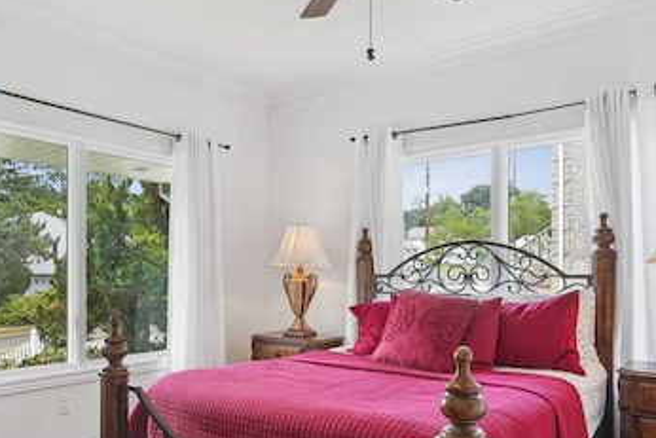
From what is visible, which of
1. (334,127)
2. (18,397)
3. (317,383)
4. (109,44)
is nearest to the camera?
(317,383)

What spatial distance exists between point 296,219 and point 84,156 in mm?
1778

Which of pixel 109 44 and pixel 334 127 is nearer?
pixel 109 44

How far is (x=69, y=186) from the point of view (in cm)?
361

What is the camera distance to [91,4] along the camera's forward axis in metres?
3.29

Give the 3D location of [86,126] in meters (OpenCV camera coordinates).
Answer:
(-1.58, -0.59, 3.66)

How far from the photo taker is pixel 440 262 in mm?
3998

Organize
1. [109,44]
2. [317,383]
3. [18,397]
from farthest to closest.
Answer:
[109,44], [18,397], [317,383]

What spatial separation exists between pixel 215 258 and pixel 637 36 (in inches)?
119

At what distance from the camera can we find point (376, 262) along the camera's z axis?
4.13 metres

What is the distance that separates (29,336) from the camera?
3.34 metres

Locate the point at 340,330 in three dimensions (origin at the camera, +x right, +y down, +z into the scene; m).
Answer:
(0.09, 0.90, 4.44)

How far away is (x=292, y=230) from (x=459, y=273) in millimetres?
1253

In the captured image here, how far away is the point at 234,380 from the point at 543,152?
8.23ft

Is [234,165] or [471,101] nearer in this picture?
[471,101]

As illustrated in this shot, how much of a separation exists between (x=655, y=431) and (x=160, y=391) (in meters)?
2.25

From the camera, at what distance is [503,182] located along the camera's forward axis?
3.85 meters

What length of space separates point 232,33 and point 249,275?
1.96m

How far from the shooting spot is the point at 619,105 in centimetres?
331

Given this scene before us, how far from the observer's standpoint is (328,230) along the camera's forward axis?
4587 mm

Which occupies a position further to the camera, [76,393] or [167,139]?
[167,139]

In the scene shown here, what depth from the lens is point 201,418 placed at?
6.81ft

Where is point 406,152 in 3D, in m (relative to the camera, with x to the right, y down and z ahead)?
(0.56, -0.46, 4.22)
